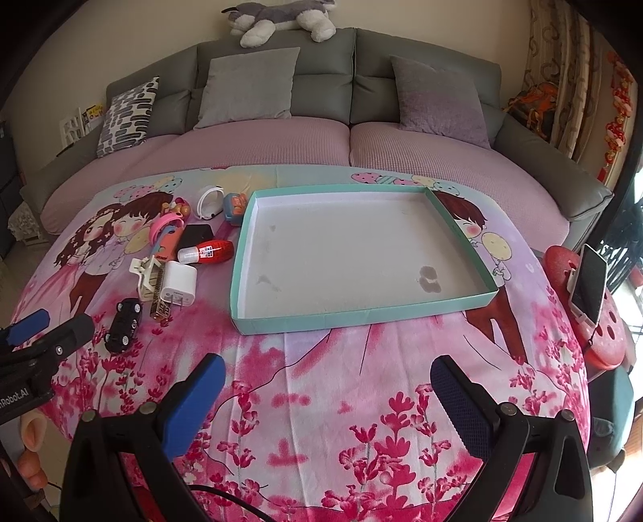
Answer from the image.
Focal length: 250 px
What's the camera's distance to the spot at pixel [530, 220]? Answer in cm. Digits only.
53.4
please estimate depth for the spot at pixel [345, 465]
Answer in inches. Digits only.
6.2
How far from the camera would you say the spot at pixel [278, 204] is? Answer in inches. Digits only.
14.7
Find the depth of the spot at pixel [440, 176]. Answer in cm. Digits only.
52.4
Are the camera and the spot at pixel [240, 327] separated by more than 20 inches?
No
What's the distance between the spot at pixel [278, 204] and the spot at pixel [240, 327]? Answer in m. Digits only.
0.226
